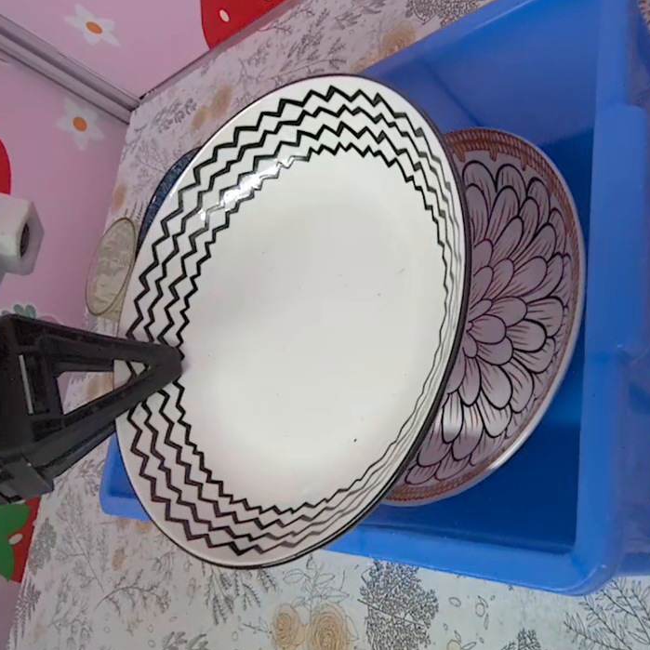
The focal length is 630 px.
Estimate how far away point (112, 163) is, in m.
0.887
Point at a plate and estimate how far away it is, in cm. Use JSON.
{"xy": [300, 279], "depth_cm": 31.5}
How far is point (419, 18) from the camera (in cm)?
49.0
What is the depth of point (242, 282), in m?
0.335
